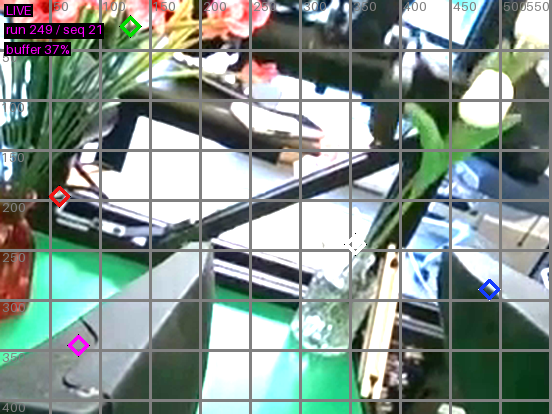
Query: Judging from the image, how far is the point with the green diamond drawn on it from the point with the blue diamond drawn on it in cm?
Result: approx. 36.3cm
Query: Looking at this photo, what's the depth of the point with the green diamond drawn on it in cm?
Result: approx. 40.2cm
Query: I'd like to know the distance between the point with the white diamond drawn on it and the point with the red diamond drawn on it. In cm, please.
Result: approx. 31.5cm
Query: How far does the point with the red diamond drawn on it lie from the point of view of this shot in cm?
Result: approx. 66.2cm
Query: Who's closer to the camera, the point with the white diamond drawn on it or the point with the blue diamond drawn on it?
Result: the point with the blue diamond drawn on it
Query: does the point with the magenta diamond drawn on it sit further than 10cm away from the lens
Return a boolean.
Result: false
